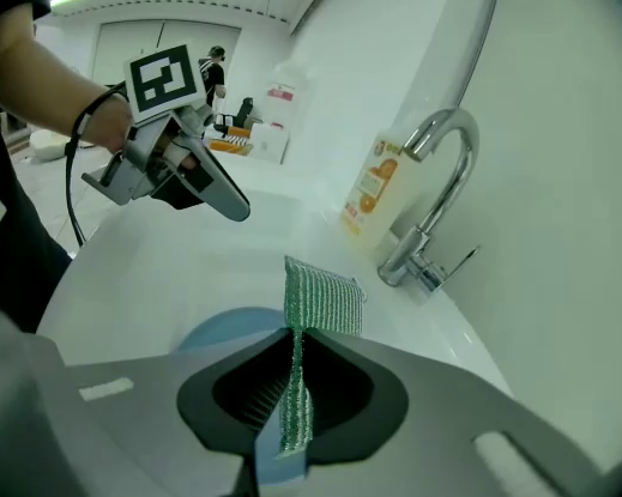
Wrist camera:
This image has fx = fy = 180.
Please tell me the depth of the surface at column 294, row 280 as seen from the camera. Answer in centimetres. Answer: 12.2 cm, roughly.
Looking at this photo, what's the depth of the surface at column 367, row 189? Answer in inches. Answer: Around 12.2 in.
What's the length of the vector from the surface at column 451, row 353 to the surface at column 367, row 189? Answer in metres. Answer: Approximately 0.294 m.
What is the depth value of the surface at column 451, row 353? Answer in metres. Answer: 0.202 m.
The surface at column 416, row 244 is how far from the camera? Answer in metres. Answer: The depth is 0.251 m.
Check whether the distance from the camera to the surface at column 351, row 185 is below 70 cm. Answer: yes
